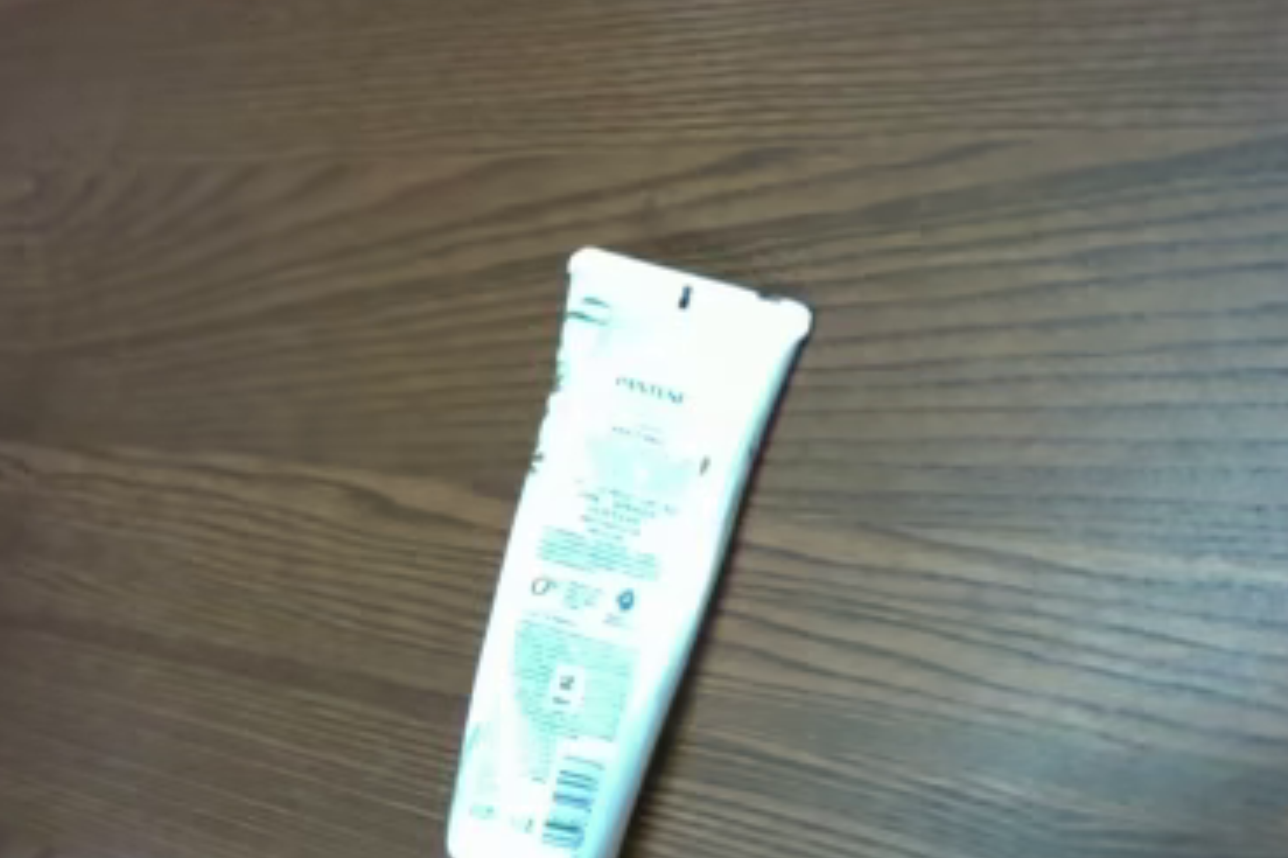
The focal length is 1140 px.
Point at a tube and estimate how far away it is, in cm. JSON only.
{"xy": [680, 348], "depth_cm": 34.8}
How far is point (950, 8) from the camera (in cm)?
35.4
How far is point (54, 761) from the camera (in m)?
0.460
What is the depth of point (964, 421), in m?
0.335
